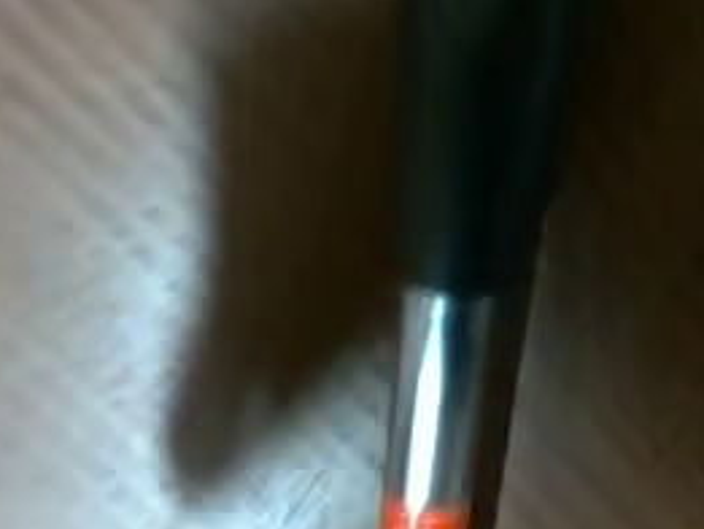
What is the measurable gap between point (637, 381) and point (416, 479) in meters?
0.027

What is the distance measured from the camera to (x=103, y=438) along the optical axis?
11.5 cm

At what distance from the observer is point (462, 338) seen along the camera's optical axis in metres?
0.088

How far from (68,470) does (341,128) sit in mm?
59

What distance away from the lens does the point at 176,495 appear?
0.116m

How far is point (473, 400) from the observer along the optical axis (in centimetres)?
9.1

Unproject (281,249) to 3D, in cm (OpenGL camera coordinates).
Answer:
(-0.7, 0.1, -9.9)

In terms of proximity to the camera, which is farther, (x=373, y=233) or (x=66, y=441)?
(x=66, y=441)

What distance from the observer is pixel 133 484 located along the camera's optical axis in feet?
0.383

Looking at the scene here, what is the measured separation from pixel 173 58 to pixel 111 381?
0.131 ft

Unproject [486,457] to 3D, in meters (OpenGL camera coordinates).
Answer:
(0.016, -0.023, -0.102)

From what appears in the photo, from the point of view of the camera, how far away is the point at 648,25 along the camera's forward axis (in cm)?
8.1

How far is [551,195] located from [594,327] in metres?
0.016

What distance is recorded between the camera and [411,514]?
94mm

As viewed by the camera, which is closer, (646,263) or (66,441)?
(646,263)

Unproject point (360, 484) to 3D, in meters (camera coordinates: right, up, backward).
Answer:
(0.001, -0.027, -0.108)

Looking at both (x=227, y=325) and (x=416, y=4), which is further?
(x=227, y=325)

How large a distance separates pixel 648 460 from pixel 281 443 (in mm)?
44

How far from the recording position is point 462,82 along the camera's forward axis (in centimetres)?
7.9

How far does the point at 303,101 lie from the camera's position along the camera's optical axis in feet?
0.305
